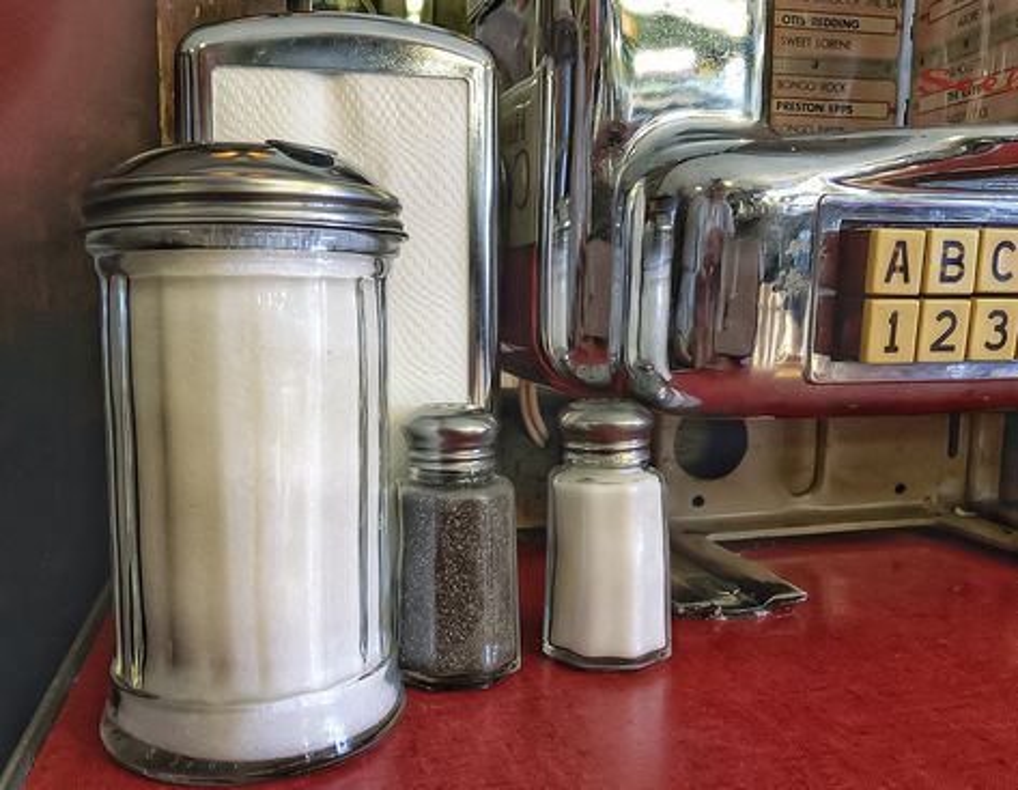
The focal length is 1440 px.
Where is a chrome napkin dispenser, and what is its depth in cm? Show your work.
Position in the image: (397, 147)
Opposite edges: (289, 18), (491, 384)
Size in pixels = √((491 - 289)² + (384 - 18)²) = 418 px
Real size ≈ 13.8 cm
Distance from the camera = focal length × real size / size in pixels = 1440 × 13.8 / 418 = 47.5 cm
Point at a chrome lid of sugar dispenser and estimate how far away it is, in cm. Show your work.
Position in the image: (244, 192)
Opposite edges: (91, 186), (397, 201)
Size in pixels = √((397 - 91)² + (201 - 186)²) = 306 px
Real size ≈ 8.1 cm
Distance from the camera = focal length × real size / size in pixels = 1440 × 8.1 / 306 = 38.1 cm
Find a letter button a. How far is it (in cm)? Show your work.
Position in the image: (894, 261)
Opposite edges: (885, 295), (902, 229)
Size in pixels = √((902 - 885)² + (295 - 229)²) = 68 px
Real size ≈ 2.3 cm
Distance from the camera = focal length × real size / size in pixels = 1440 × 2.3 / 68 = 48.7 cm
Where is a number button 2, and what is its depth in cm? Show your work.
Position in the image: (943, 330)
Opposite edges: (935, 360), (952, 300)
Size in pixels = √((952 - 935)² + (360 - 300)²) = 62 px
Real size ≈ 2.2 cm
Distance from the camera = focal length × real size / size in pixels = 1440 × 2.2 / 62 = 51.1 cm
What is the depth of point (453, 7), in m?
0.636
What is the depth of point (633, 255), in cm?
49.0
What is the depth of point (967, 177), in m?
0.503
